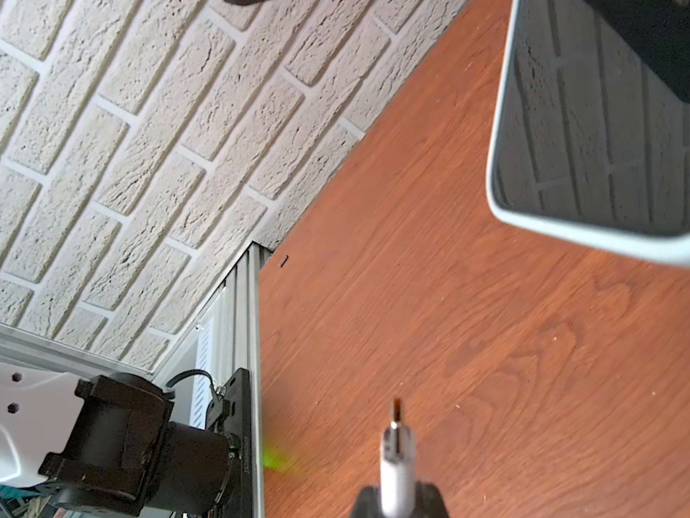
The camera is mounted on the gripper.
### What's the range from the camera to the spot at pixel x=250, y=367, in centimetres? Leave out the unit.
49.3

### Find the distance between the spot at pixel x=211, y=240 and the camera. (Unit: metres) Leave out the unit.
0.644

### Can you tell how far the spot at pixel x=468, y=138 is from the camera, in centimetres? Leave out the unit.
35.7

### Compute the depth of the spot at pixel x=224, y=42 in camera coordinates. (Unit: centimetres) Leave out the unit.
50.7

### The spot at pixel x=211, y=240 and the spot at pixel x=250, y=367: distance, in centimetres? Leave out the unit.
21.7

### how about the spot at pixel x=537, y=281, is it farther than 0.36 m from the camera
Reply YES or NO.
NO

